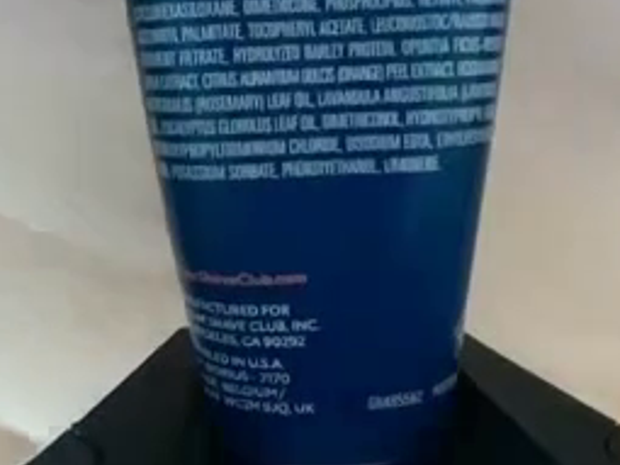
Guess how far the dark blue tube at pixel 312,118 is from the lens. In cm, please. About 6.4cm.
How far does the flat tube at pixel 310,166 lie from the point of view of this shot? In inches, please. About 2.6in.
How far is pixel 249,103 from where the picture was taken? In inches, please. About 2.5in.
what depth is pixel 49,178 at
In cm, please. About 13.8cm.
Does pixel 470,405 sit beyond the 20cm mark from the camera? No.
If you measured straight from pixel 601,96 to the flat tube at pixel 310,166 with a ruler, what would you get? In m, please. About 0.079m.
